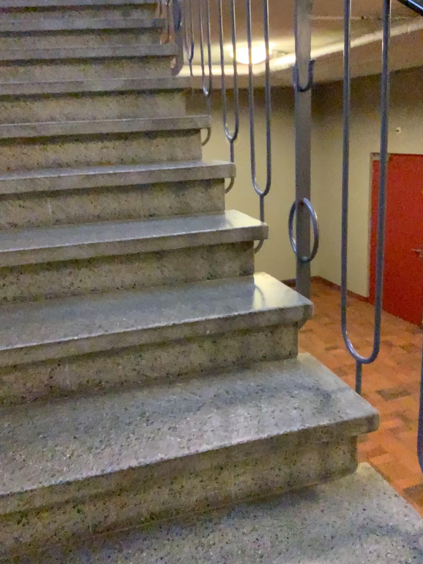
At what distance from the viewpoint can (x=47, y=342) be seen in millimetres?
1271

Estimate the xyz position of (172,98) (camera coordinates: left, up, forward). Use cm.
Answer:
(17, 81, 231)

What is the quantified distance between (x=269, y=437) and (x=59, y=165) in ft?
4.47

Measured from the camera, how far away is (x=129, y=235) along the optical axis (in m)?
1.65

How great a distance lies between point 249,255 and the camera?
1.71 metres

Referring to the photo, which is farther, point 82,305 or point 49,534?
point 82,305

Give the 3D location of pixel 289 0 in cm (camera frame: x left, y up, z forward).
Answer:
(-22, 78, 146)

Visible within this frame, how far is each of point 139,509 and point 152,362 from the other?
362mm

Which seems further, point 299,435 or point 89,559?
point 299,435

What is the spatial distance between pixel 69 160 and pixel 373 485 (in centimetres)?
152

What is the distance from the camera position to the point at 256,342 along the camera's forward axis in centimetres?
143

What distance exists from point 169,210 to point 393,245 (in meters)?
0.93

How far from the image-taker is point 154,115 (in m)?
2.17

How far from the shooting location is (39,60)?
2493 mm

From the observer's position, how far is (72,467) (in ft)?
3.43

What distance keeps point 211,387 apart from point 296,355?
278 millimetres

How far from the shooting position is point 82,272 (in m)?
1.56

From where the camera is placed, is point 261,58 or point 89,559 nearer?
point 89,559

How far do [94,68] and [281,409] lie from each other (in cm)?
194

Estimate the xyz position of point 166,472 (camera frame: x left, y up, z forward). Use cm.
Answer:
(9, -39, 110)

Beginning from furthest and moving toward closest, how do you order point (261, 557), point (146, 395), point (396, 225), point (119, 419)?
point (146, 395)
point (119, 419)
point (396, 225)
point (261, 557)

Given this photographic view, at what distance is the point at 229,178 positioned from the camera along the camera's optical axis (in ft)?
6.29

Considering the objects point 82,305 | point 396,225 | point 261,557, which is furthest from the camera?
point 82,305
